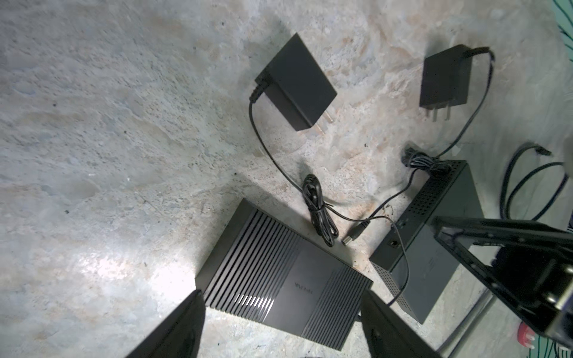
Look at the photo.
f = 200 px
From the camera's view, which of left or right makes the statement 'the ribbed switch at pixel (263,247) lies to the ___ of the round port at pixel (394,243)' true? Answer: left
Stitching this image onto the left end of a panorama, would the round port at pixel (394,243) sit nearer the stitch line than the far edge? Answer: yes
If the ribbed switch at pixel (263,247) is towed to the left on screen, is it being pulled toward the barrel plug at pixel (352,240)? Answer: no
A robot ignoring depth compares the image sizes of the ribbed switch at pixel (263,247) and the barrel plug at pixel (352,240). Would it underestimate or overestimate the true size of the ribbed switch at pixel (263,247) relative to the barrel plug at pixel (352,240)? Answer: overestimate
